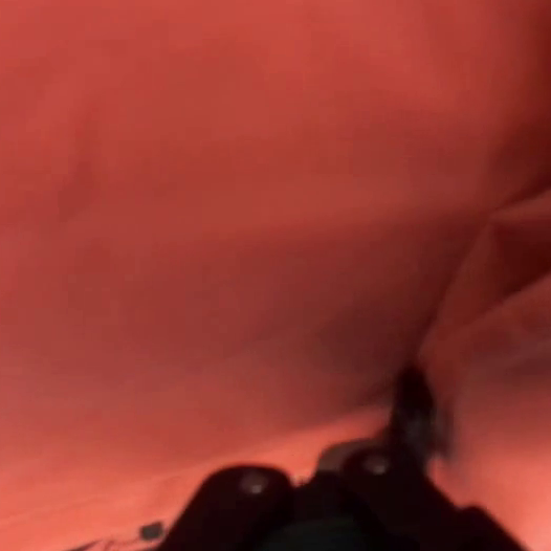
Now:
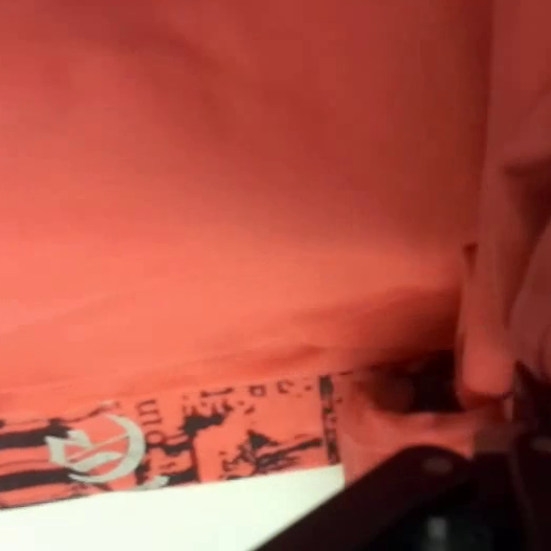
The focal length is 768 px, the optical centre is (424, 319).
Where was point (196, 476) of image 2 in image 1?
out of view
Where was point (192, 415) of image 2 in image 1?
hidden
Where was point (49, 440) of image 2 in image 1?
hidden
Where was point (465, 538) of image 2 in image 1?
on the gripper
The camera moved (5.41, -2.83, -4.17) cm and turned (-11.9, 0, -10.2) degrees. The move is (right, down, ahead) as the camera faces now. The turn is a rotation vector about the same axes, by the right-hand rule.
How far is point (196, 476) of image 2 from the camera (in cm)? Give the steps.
Same point in image 1: out of view, so can't triangulate
Depth by eye ≈ 22.8 cm
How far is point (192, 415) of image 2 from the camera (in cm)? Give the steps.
Same point in image 1: hidden, so can't triangulate
Depth by eye ≈ 21.7 cm
